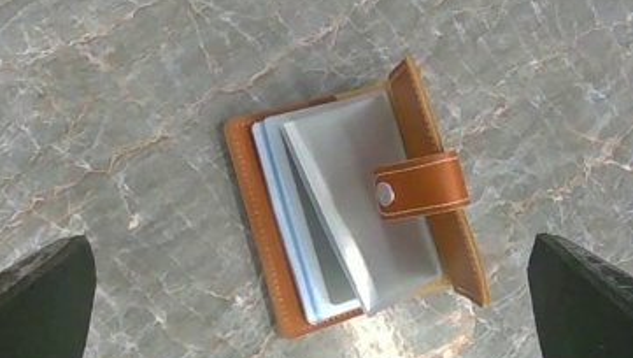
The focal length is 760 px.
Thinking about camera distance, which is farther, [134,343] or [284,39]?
[284,39]

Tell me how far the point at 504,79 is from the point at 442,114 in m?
0.041

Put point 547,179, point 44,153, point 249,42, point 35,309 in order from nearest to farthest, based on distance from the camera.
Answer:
point 35,309 < point 44,153 < point 249,42 < point 547,179

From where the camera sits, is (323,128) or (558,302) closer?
(558,302)

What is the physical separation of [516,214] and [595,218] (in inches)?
1.81

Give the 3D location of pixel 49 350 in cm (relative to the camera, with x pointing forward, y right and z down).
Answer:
(12.4, -4.3, 2.8)

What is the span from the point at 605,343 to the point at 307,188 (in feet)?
0.757

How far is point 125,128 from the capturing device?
342 millimetres

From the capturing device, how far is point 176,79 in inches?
13.81

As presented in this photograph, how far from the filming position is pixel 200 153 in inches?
13.77

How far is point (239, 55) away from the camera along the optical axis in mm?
360

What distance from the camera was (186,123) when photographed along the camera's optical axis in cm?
35.0

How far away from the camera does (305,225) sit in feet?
1.122

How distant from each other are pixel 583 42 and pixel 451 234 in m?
0.157

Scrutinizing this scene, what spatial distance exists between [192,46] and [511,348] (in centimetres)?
21.4

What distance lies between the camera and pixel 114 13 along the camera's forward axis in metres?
0.347

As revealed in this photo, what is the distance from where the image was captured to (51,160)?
1.093ft

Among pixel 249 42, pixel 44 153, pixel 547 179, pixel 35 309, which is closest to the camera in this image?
pixel 35 309

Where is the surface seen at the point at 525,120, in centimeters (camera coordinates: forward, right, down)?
(39.4, 10.8, -3.1)

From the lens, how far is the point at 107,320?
1.087 ft

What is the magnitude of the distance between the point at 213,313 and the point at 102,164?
0.083 meters

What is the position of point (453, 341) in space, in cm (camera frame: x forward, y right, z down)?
(37.0, 6.6, 7.9)

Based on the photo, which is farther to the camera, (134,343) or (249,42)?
(249,42)
